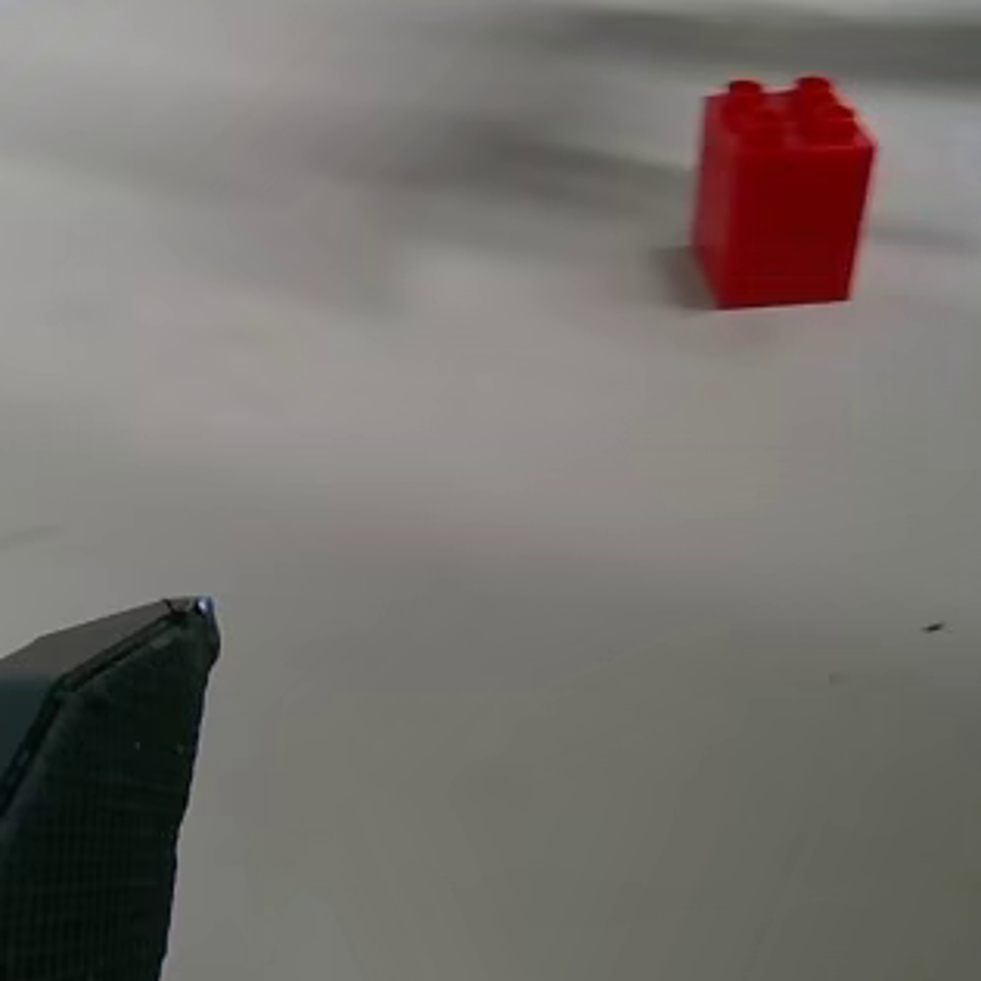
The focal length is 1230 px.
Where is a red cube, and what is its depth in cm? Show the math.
Pixel: (790, 156)
Endpoints: (773, 301), (793, 88)
Span in the image = √((793 - 773)² + (301 - 88)²) = 214 px
True span ≈ 4.6 cm
Depth = focal length · true span / span in the image = 1230 · 4.6 / 214 = 26.4 cm
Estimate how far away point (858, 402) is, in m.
0.260
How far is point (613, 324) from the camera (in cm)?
28.3
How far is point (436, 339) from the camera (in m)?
0.279
